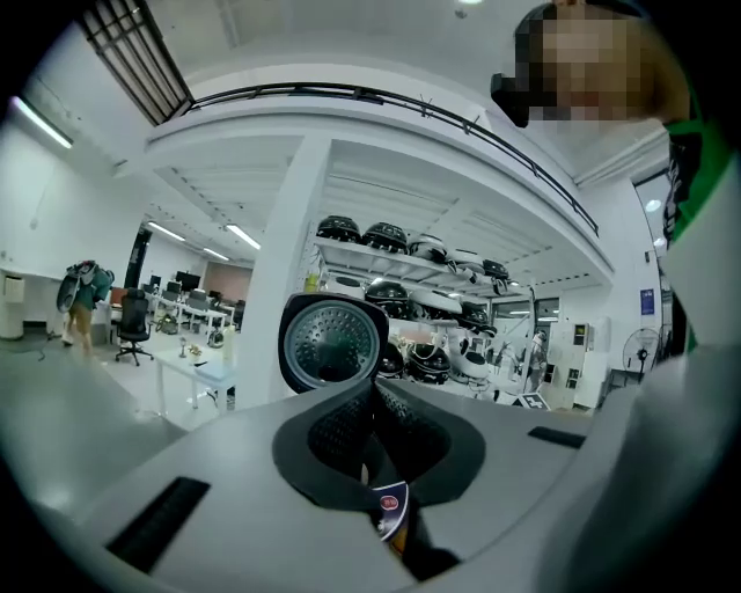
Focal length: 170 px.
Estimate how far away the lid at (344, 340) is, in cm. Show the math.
True span: about 26.7 cm
Endpoints: (278, 344), (386, 338)
Apparent span = sqrt((386 - 278)^2 + (344 - 338)^2) = 108 px
Distance = focal length * true span / apparent span = 170 * 26.7 / 108 = 42.0 cm
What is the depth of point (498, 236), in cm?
230.3
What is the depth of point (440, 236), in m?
2.390
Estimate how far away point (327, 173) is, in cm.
118.1
